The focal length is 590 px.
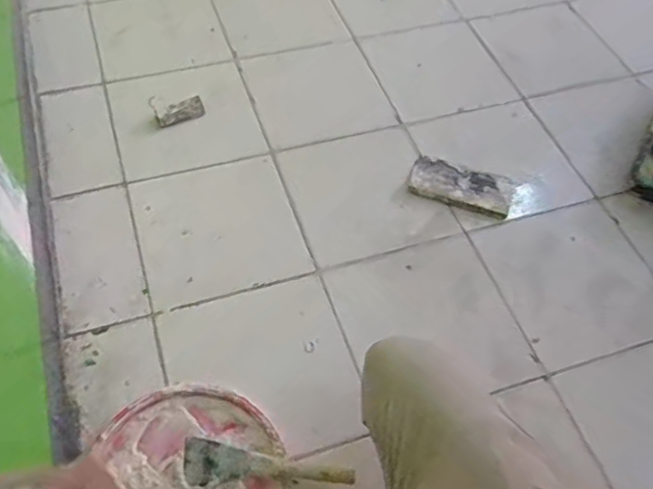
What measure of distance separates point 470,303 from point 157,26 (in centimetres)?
93.4

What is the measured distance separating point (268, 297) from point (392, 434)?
16.13 inches

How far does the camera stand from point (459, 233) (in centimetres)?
113.6

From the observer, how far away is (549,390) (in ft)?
3.226

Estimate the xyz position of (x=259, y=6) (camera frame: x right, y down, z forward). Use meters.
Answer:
(-0.178, -0.632, 1.570)

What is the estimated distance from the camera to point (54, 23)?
1412 millimetres

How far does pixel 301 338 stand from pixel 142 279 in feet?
0.985

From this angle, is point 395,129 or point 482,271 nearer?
point 482,271

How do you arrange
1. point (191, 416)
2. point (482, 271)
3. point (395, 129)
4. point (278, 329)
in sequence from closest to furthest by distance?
point (191, 416)
point (278, 329)
point (482, 271)
point (395, 129)

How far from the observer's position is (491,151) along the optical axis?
1.334m

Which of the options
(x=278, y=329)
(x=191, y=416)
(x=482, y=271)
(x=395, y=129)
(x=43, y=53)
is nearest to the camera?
(x=191, y=416)

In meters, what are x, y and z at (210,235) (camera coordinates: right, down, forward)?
(-0.217, -0.017, 1.107)

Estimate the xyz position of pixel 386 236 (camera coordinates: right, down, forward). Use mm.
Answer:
(116, -15, 1150)

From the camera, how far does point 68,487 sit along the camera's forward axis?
0.344m

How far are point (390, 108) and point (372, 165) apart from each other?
0.684ft

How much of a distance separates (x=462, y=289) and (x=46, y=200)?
78.0cm

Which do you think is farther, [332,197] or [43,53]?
[43,53]

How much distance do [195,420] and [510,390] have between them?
0.506m

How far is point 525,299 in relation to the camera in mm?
1097

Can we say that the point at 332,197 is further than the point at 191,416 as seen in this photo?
Yes

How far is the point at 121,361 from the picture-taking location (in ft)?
3.129

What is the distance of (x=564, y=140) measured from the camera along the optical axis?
152.2 cm

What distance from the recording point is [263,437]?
0.891 metres
